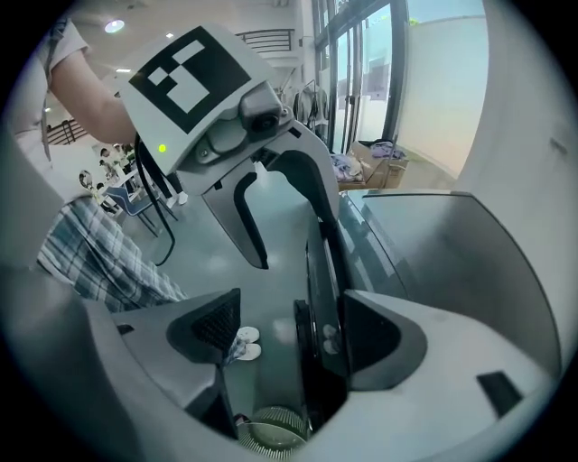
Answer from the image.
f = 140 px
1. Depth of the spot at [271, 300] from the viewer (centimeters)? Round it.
89 cm
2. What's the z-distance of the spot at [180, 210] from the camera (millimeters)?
1629 mm
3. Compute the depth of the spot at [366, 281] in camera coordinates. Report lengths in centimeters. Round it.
11 cm
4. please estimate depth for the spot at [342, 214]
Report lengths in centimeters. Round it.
18 cm
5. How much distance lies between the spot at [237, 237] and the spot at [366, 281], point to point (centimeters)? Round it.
13 cm
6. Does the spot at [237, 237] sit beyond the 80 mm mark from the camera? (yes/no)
Yes
